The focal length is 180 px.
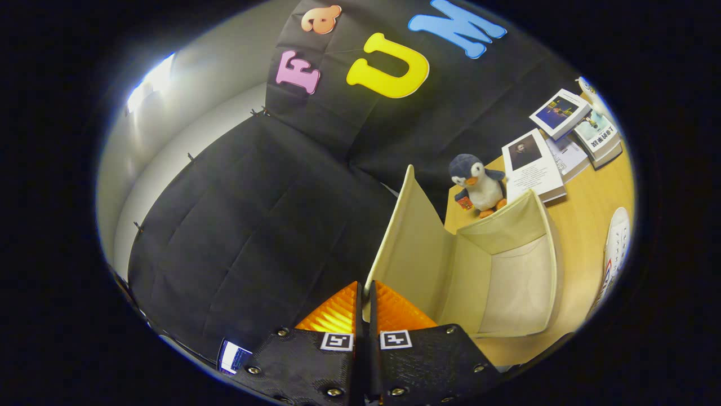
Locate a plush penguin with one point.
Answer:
[479,183]

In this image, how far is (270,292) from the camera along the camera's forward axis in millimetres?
621

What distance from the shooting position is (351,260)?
2.760ft

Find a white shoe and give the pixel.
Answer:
(617, 248)

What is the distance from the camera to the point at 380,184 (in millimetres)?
1096

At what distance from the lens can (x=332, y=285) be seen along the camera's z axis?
752mm

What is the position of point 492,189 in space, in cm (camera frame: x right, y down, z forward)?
(36.0, -6.7, 43.9)

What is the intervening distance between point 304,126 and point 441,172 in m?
0.866

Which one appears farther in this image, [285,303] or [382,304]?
[285,303]

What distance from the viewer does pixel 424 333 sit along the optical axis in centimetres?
6.3

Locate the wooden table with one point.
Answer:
(586,208)

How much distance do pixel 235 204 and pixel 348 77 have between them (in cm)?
84.8

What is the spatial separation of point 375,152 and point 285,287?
88.3 cm

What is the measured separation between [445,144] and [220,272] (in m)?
1.186

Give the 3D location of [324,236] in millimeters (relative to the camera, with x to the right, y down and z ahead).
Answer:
(-191, 140, 833)

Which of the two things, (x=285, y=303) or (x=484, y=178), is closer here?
(x=484, y=178)

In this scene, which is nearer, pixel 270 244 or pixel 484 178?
pixel 484 178

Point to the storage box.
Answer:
(555, 265)

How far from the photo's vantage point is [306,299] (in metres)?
0.676

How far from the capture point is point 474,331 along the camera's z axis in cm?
26.3

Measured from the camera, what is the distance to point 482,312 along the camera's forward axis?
29.5 cm
